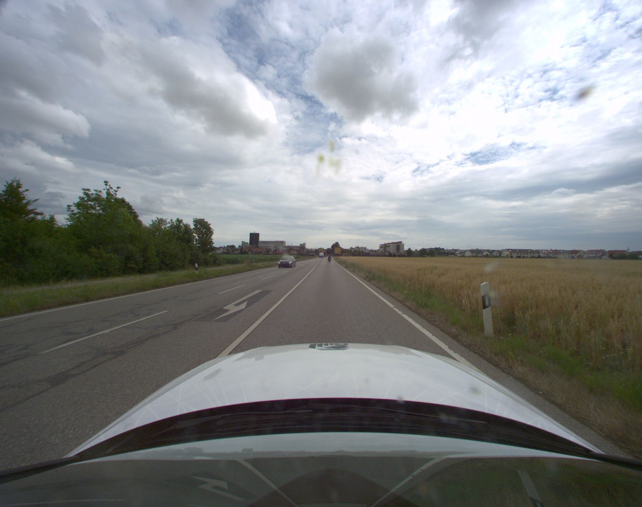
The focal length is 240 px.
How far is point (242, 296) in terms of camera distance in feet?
29.3

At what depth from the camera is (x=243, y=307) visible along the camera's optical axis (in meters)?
7.14

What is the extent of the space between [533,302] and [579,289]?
1.28 m

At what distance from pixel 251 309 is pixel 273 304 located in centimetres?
85

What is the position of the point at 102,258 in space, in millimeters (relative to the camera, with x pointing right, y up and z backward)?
(-15968, -479, -17234)

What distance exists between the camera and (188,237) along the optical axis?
95.3 feet

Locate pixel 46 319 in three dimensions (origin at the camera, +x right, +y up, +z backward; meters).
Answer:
(-7.04, -1.69, -6.07)

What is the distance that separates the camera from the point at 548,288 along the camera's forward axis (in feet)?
18.1

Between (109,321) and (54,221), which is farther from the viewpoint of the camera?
(54,221)

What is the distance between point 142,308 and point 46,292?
409cm

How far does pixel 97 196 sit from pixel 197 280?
11.9 metres

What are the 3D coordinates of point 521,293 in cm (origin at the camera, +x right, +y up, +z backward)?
(455, -96, -559)

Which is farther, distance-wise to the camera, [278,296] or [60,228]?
[60,228]

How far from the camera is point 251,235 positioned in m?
30.8

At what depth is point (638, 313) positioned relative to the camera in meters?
3.45

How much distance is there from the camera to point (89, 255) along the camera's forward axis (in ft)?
57.1

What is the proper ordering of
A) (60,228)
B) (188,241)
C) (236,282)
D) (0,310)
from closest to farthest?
(0,310), (236,282), (60,228), (188,241)

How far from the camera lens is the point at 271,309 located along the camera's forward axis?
22.7 feet

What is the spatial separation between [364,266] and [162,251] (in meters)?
20.4

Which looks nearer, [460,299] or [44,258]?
[460,299]

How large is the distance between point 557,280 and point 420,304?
3210 millimetres

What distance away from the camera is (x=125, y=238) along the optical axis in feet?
66.7

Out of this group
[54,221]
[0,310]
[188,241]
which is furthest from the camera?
[188,241]
